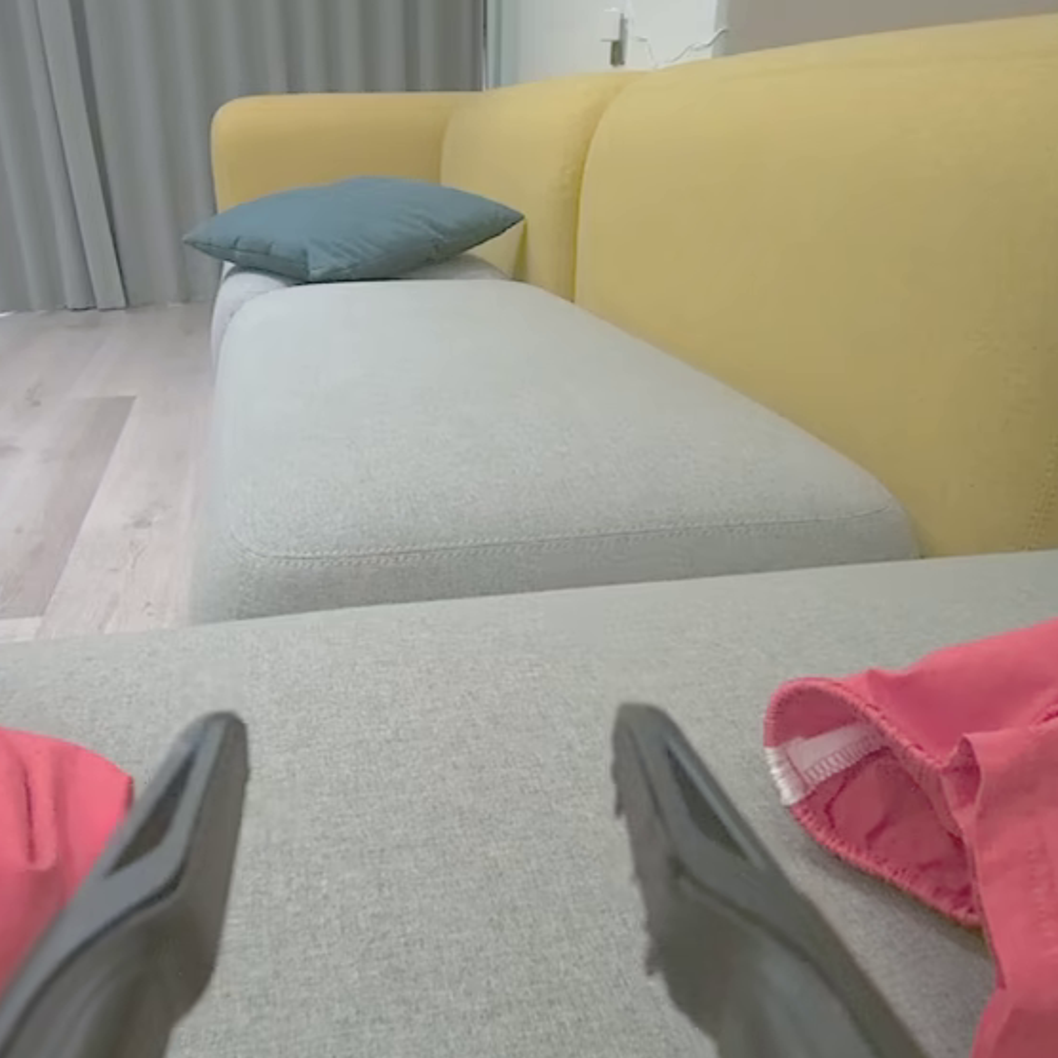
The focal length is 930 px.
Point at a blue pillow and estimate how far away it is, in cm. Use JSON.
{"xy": [360, 229], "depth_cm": 163.4}
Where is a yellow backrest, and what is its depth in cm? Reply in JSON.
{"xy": [1045, 242], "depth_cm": 63.5}
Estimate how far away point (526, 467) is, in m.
0.728
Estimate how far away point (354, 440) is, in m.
0.782
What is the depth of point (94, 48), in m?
3.164
